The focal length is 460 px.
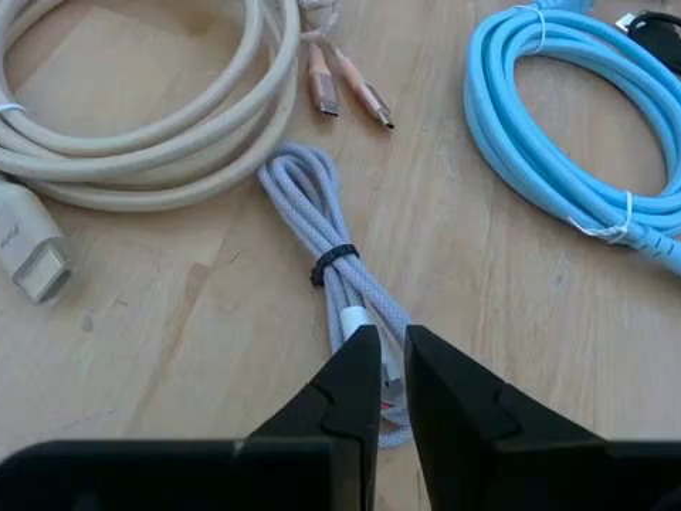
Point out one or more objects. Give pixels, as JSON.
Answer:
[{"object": "small grey braided USB cable", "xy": [342, 263]}, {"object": "beige coiled cable", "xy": [117, 98]}]

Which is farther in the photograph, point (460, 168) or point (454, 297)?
point (460, 168)

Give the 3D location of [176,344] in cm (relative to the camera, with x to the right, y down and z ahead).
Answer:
(-5.0, 2.7, 14.0)

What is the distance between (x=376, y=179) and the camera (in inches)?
7.16

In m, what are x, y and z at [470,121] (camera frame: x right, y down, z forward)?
(0.056, -0.058, 0.199)

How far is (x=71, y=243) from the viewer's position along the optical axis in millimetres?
147

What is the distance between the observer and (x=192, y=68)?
0.19 meters

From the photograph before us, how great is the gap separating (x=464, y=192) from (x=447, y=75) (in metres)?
0.07

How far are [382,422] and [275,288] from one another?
2.14 inches

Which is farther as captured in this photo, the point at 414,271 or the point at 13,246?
the point at 414,271

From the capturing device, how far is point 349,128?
19.2 centimetres

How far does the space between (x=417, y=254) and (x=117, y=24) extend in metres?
0.16

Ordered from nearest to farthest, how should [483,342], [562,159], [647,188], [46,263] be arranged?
[46,263], [483,342], [562,159], [647,188]

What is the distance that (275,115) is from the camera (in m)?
0.17

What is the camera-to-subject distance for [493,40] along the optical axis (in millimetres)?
212

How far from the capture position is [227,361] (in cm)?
14.0

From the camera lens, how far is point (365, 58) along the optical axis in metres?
0.21

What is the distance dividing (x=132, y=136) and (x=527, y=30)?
18.9cm
